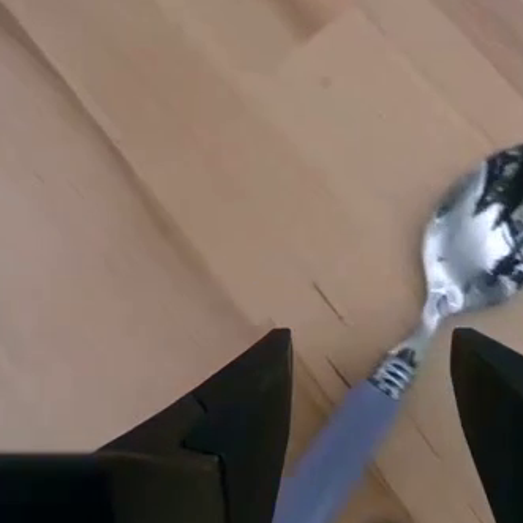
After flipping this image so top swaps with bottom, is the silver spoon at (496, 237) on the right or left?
right
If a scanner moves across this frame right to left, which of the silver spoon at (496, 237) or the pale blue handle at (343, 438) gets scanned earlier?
the silver spoon
